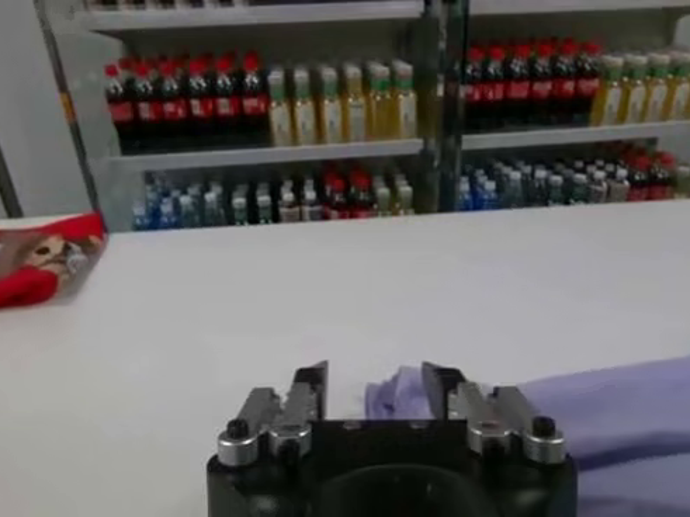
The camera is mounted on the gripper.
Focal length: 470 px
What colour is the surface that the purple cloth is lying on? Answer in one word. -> White
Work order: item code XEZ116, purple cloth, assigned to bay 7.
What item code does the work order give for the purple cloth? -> The item code for the purple cloth is XEZ116.
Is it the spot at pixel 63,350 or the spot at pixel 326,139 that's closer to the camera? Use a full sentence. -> Comparing the spot at pixel 63,350 with the spot at pixel 326,139, the nearer to the camera is the spot at pixel 63,350.
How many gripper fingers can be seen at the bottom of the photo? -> There are two gripper fingers.
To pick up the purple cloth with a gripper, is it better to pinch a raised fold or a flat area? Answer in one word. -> Fold
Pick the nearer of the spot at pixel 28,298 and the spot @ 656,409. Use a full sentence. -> Of the spot at pixel 28,298 and the spot @ 656,409, the one in front from the camera's view is the spot @ 656,409.
